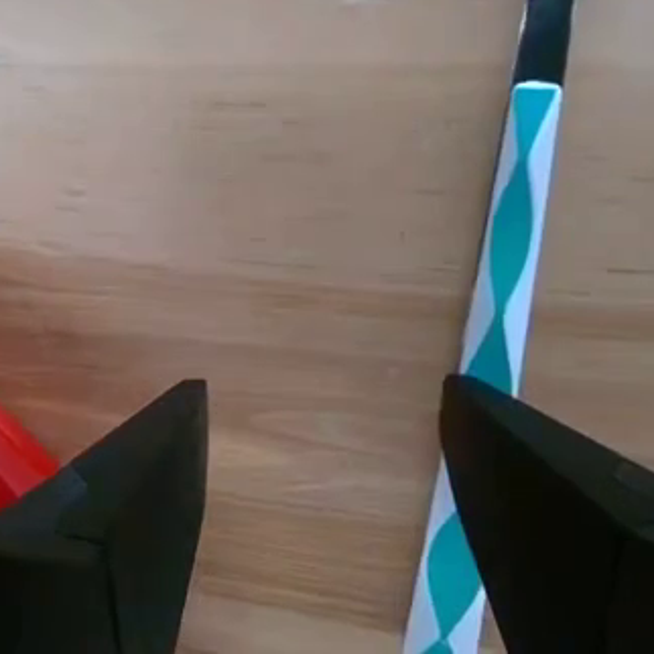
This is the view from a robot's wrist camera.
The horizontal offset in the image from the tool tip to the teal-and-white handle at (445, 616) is 0.026 metres right.
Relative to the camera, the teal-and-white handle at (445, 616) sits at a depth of 0.131 metres.
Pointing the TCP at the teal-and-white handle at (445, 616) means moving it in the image down.
